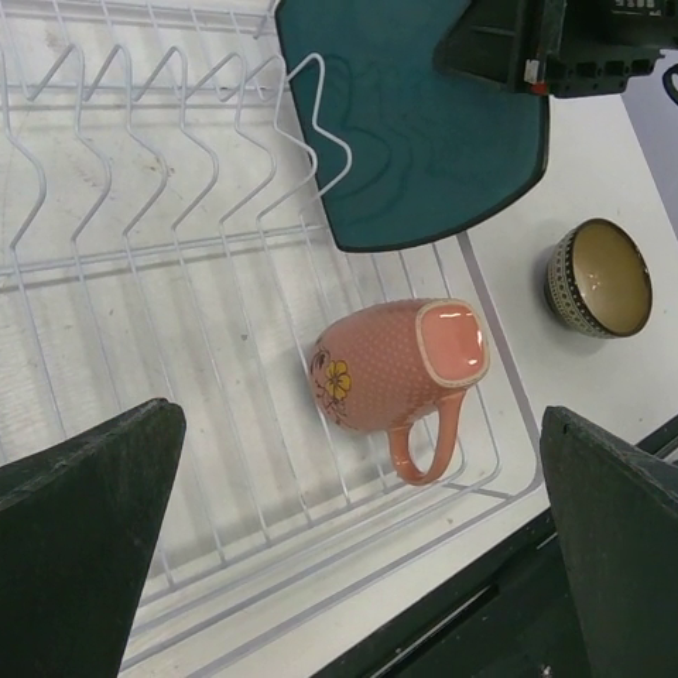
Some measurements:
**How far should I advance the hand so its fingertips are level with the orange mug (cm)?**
12.5 cm

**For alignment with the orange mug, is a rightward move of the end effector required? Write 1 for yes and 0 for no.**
1

